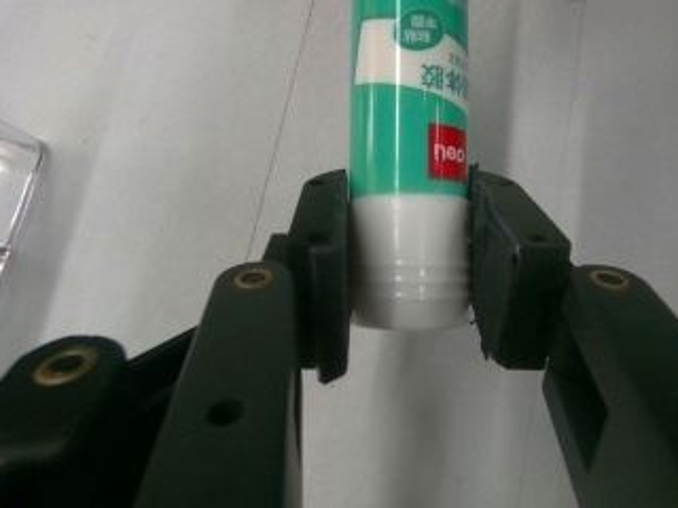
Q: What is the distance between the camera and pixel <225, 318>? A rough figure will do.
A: 65 millimetres
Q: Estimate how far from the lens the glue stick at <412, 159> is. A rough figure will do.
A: 78 millimetres
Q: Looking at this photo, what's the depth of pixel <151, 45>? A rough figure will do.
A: 179 millimetres
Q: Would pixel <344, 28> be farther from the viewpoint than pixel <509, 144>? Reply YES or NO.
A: YES
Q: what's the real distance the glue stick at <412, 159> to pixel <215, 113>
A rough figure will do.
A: 110 millimetres
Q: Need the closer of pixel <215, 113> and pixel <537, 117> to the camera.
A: pixel <537, 117>
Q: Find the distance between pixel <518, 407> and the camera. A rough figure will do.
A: 122 millimetres
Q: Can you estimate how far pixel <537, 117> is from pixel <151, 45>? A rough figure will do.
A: 143 millimetres
